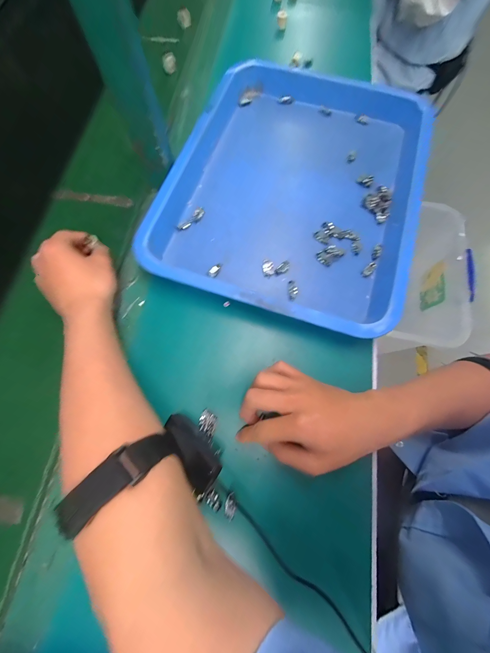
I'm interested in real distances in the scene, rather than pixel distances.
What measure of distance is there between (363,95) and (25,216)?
2.120 ft

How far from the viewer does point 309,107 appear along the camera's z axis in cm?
44.4

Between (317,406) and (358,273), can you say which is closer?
(317,406)

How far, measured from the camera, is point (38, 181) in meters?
0.48

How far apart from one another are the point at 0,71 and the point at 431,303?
3.730 feet

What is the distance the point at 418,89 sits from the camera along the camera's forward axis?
0.85 m

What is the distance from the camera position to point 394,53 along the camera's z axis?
29.67 inches

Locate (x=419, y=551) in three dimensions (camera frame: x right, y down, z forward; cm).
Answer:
(16.3, 21.0, 23.4)

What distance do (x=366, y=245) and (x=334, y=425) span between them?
252mm

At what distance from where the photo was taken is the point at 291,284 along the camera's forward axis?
33.5 cm

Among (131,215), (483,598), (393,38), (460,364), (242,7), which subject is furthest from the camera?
(393,38)

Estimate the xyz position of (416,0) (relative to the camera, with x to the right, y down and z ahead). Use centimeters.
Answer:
(40.2, -76.3, 58.9)

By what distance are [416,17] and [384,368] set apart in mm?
1093

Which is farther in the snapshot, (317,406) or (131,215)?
(131,215)

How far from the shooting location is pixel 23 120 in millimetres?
434

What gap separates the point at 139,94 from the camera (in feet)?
0.88

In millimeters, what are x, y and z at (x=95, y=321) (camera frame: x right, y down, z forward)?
(-145, -5, 245)

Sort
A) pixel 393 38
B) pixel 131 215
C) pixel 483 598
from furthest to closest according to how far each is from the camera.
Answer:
pixel 393 38 > pixel 131 215 > pixel 483 598

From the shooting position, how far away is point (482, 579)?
17.2 cm

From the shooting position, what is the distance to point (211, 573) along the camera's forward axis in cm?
14.5

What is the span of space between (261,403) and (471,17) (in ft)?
3.71

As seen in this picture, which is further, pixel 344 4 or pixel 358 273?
pixel 344 4

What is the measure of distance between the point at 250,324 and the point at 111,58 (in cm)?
31.7
